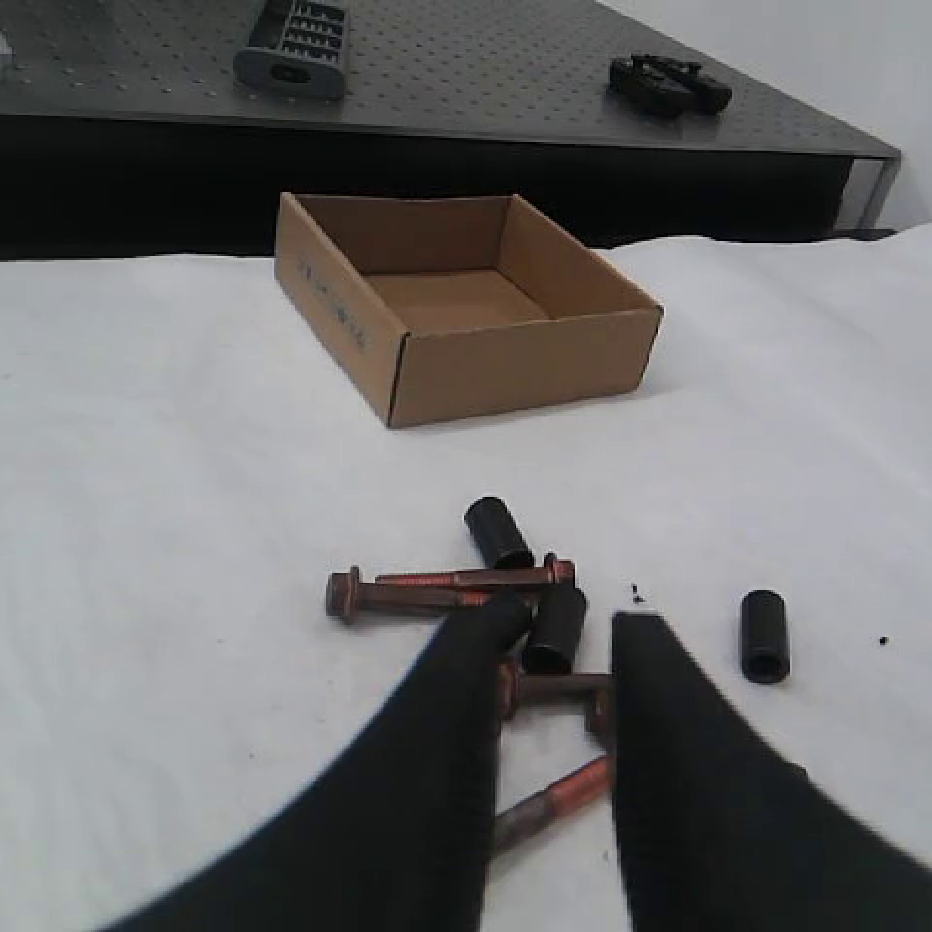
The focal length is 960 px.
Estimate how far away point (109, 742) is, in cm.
27.3
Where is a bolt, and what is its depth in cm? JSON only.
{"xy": [346, 597], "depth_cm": 32.4}
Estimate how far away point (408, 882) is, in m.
0.064
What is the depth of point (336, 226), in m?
0.520
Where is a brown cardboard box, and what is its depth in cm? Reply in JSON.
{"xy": [459, 309], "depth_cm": 54.2}
